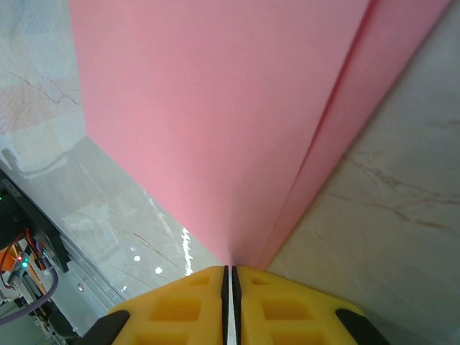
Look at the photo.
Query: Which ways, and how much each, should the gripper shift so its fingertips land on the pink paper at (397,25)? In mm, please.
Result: right 22, up 74 and back 24
